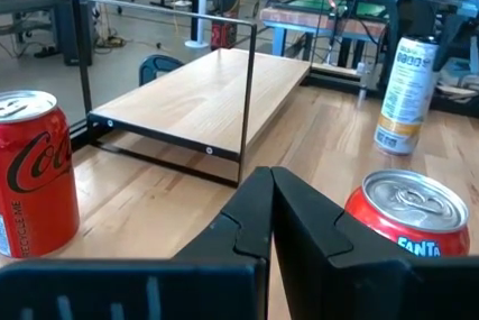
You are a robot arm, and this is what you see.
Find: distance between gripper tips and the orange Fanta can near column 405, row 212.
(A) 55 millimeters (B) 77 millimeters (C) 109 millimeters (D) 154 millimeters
(C) 109 millimeters
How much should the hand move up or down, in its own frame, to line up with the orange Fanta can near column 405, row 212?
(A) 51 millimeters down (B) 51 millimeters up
(A) 51 millimeters down
